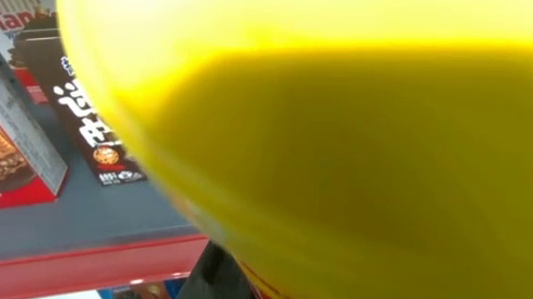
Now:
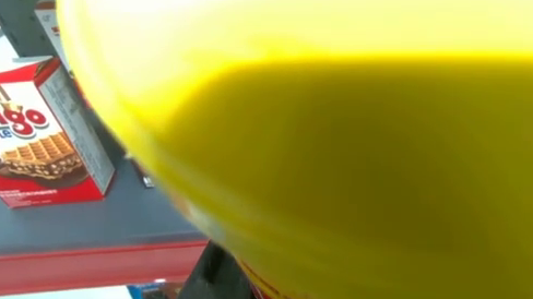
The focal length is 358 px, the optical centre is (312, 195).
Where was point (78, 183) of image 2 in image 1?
[24, 185]
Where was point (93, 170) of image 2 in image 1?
[41, 170]
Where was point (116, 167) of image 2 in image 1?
[68, 165]
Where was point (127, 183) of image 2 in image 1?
[81, 182]
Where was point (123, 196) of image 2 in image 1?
[78, 196]
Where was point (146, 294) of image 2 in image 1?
[117, 294]
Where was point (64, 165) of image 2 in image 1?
[6, 165]
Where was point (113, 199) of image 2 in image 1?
[66, 200]
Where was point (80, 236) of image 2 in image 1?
[30, 241]
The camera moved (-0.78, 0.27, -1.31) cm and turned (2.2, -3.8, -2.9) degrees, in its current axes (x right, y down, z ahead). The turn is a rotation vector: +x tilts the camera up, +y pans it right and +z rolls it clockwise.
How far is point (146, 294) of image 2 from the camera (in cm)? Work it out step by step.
Match in image 1: (117, 294)
Lens distortion: small
Without the rotation = (117, 294) rotated by (-2.2, 3.8, 2.9) degrees = (140, 296)
Parallax in x = 140 − 146 = -6 px, too small to triangulate
Depth ≈ 71.9 cm
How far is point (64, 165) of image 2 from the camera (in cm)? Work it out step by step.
Match in image 1: (6, 165)
Lens distortion: too large to triangulate
Depth ≈ 35.1 cm
